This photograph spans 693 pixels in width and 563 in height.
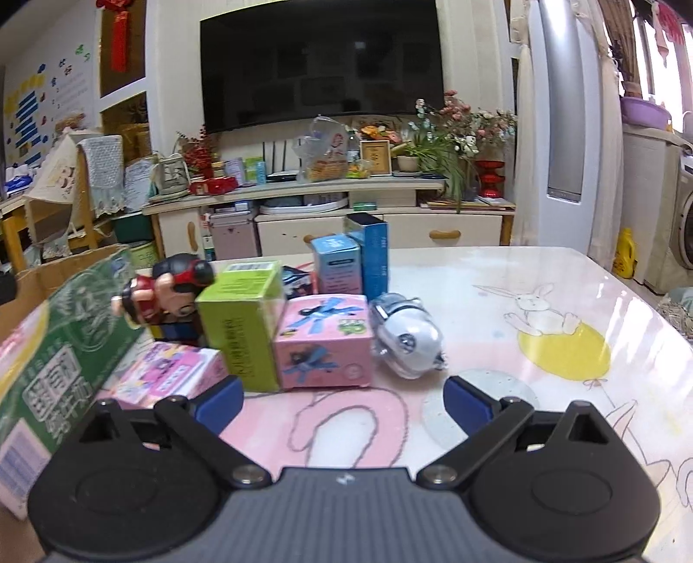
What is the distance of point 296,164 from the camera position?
145.6 cm

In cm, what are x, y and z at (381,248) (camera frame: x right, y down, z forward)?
(3.1, -4.9, 28.1)

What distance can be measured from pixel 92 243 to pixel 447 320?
166.0 centimetres

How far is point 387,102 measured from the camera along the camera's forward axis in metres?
1.249

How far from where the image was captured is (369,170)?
1275 millimetres

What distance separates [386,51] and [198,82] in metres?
0.935

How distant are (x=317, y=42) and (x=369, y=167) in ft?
2.231

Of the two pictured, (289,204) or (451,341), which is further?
(289,204)

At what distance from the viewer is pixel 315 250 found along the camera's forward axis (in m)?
0.280

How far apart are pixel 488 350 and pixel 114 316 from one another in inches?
14.24

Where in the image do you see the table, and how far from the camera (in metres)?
(542, 312), 0.310 metres

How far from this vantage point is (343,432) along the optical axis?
20.2 centimetres

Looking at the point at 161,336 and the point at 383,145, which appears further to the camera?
the point at 383,145

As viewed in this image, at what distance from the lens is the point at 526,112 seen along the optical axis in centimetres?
100.4

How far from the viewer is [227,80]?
1197mm

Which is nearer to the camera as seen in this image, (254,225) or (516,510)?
(516,510)

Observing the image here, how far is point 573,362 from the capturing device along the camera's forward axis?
0.235 m

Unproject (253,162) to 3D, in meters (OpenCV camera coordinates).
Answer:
(-0.428, -0.651, 1.347)
